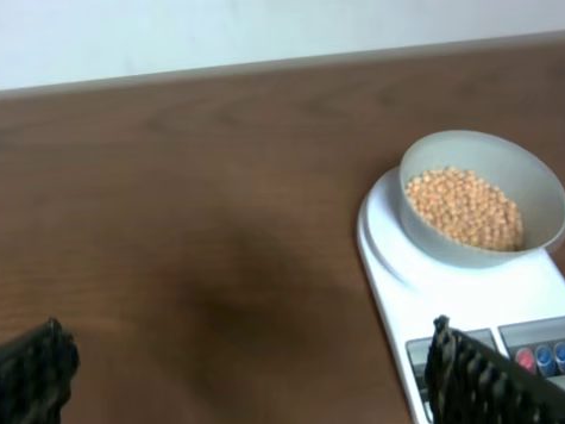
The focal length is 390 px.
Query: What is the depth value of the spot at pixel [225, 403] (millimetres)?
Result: 276 mm
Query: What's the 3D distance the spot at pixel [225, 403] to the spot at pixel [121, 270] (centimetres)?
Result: 14.6 cm
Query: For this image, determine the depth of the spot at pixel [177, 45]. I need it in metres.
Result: 0.491 m
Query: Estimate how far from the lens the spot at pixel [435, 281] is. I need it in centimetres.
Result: 30.3 cm
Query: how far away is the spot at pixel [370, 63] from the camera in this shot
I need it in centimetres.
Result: 53.8 cm
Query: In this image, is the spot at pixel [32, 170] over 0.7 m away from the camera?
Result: No
